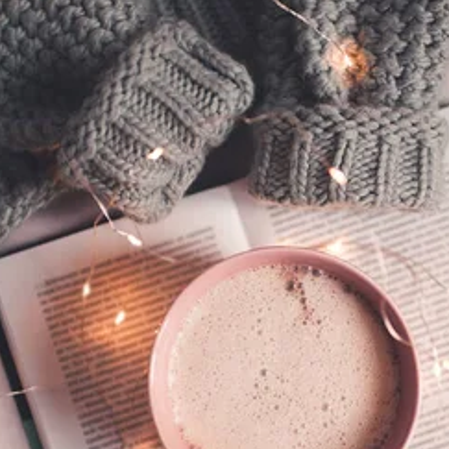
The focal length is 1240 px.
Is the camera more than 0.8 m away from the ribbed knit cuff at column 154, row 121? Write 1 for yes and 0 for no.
0
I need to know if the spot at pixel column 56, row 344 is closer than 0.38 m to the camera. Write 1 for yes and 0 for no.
0
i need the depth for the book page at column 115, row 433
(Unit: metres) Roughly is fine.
0.60 m
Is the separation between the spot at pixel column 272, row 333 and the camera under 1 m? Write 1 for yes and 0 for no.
1
